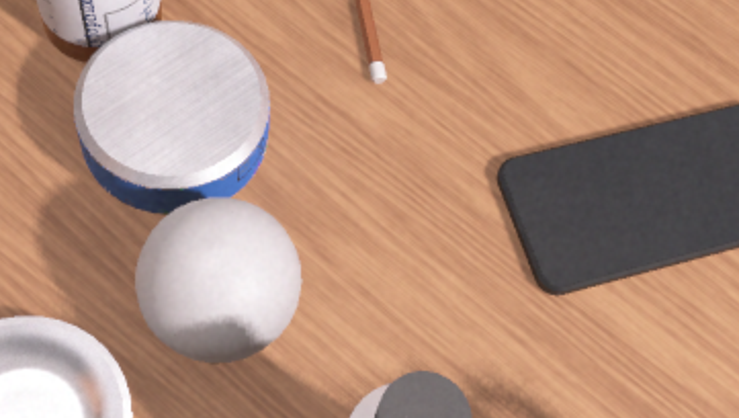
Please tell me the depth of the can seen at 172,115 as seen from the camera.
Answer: ~50.3 cm.
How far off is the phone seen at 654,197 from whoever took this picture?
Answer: ~54.2 cm.
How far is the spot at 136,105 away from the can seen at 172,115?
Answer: ~1.7 cm.
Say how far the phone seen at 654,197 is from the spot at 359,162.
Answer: ~13.7 cm.
